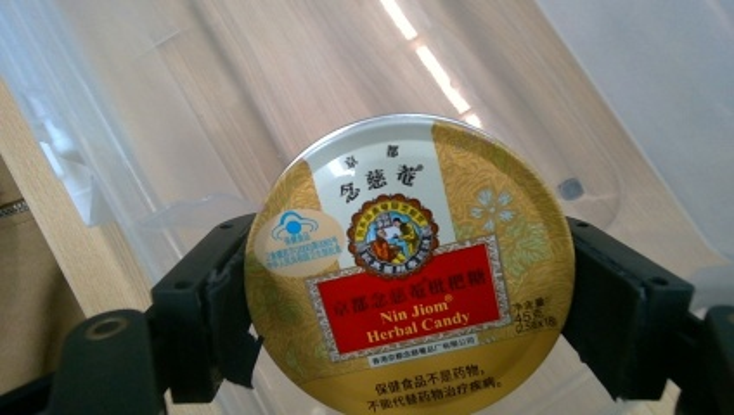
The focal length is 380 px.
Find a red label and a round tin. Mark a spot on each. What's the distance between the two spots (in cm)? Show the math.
Red label: pixel (383, 312), depth ≈ 7.0 cm
Round tin: pixel (409, 263), depth ≈ 6.8 cm
Gap in the image plane ≈ 1.0 cm
Depth gap = 7.0 - 6.8 = 0.2 cm
Total distance = √(gap in the image plane² + depth gap²) = √(1.0² + 0.2²) = 1.0 cm
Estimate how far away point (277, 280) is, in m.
0.069
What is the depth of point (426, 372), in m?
0.073
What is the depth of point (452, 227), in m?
0.066
